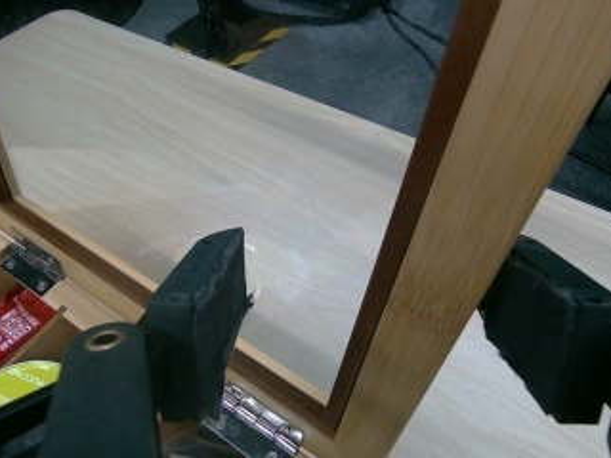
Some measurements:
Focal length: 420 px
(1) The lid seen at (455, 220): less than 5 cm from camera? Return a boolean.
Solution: false
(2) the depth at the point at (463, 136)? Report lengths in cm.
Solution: approximately 7.0 cm
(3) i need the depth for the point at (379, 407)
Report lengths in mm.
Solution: approximately 119 mm
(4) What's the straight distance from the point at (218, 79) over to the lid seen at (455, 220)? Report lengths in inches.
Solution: approximately 14.5 in
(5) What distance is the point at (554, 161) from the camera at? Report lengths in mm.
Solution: approximately 64 mm
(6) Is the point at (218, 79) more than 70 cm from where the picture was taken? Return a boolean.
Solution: false
